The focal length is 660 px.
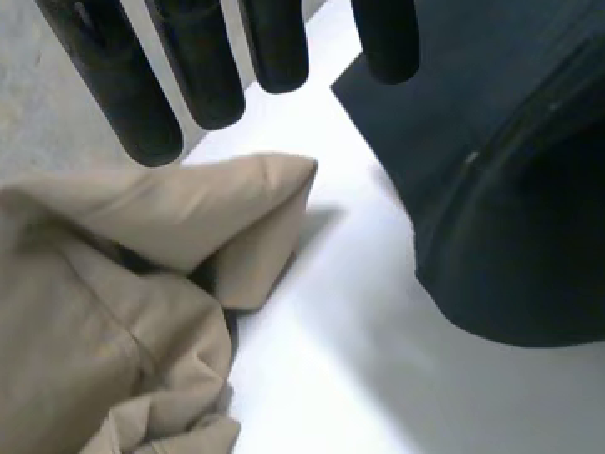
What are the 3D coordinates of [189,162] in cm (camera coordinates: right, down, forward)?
(-10.5, -6.0, 64.2)

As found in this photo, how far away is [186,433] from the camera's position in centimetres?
23.7

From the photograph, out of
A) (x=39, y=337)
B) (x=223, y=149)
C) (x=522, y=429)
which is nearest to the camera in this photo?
(x=522, y=429)

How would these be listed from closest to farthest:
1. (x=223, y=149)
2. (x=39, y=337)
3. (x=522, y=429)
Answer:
(x=522, y=429) → (x=39, y=337) → (x=223, y=149)

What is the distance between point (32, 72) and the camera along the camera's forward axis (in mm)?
617

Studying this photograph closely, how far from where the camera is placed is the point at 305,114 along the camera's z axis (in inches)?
17.75

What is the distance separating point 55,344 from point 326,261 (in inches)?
4.35

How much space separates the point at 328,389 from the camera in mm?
225

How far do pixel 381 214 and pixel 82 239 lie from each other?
11.8 cm

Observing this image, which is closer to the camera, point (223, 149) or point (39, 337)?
point (39, 337)

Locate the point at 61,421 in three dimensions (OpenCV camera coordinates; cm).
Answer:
(-8.4, 6.9, 23.8)

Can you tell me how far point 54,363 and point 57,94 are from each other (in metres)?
0.443

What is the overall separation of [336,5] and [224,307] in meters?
0.397

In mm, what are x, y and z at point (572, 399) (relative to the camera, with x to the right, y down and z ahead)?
(66, 42, 152)

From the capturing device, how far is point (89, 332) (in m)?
0.252

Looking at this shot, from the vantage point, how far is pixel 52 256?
250mm

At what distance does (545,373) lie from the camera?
0.162m

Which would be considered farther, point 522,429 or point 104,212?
point 104,212

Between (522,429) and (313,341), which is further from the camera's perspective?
(313,341)

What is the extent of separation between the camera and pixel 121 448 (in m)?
0.213

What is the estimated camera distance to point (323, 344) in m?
0.245

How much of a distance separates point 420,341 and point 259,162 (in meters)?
0.108

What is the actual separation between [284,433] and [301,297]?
2.70 inches
